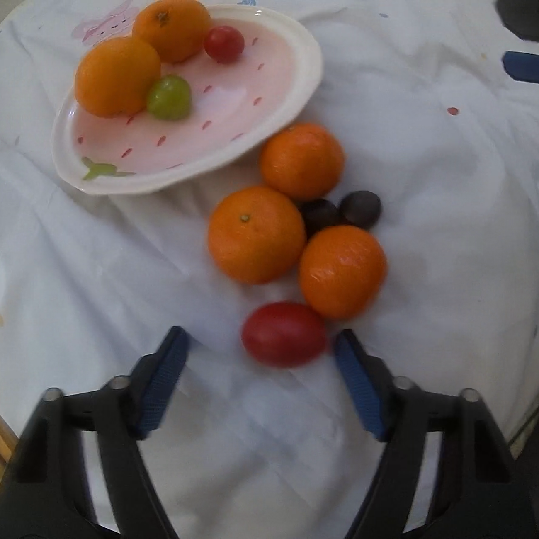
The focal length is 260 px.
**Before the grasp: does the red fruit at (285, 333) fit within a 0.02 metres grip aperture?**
no

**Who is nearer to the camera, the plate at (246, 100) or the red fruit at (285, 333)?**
the red fruit

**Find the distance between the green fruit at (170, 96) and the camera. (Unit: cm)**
about 12.2 centimetres

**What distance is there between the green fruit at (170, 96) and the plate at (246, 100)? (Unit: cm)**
about 4.9 centimetres

